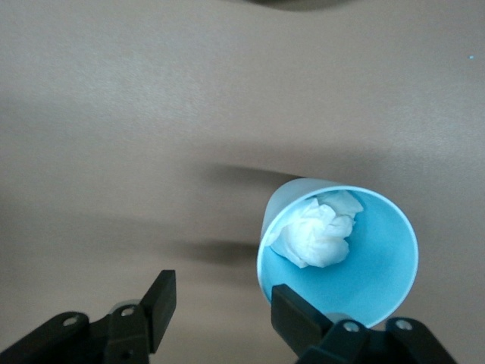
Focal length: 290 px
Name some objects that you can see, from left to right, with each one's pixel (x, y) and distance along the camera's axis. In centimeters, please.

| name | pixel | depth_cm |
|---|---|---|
| crumpled white tissue | [314, 232] | 18.2 |
| light blue cup | [379, 271] | 16.4 |

